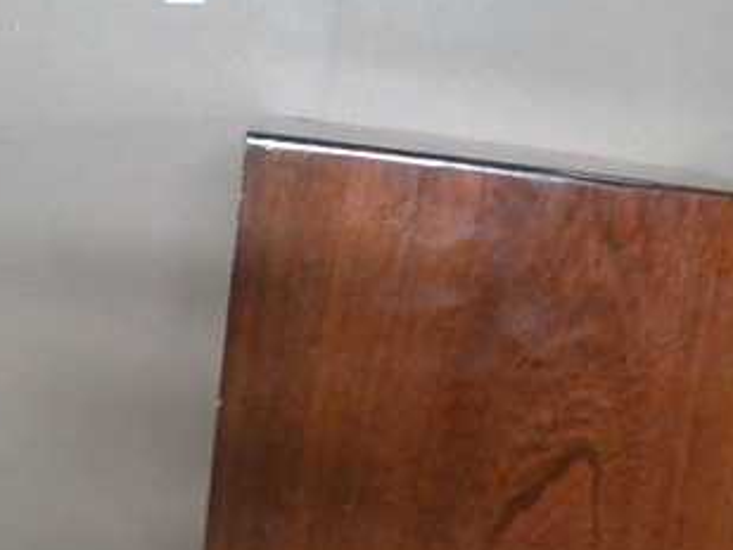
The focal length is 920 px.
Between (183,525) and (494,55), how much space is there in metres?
0.36

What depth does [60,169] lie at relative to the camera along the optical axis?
561 mm

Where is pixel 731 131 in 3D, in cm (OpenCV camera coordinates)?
(22.8, -9.0, 59.0)

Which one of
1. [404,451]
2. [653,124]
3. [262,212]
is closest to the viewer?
[262,212]

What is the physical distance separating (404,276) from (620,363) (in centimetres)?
9.9

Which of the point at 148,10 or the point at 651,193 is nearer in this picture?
the point at 651,193

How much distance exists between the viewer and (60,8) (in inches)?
21.38

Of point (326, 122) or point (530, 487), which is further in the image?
point (326, 122)

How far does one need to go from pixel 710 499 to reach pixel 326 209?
210 millimetres

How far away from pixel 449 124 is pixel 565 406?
0.781 feet

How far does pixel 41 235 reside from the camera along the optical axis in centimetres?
56.8

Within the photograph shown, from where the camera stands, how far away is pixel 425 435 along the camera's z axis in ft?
1.28

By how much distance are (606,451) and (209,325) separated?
0.920 ft

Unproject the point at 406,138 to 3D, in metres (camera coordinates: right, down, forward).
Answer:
(0.024, -0.083, 0.567)

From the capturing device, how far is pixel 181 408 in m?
0.59

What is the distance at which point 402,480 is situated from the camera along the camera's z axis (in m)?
0.39

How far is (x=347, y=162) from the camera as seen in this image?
36.5cm

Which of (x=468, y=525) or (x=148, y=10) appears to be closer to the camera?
(x=468, y=525)

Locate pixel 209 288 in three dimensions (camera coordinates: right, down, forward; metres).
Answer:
(-0.100, 0.008, 0.582)

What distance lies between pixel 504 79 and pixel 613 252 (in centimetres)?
22.2

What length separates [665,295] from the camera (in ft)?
1.27

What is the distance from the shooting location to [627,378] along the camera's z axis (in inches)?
15.43

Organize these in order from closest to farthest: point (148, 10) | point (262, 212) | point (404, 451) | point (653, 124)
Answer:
point (262, 212) < point (404, 451) < point (148, 10) < point (653, 124)
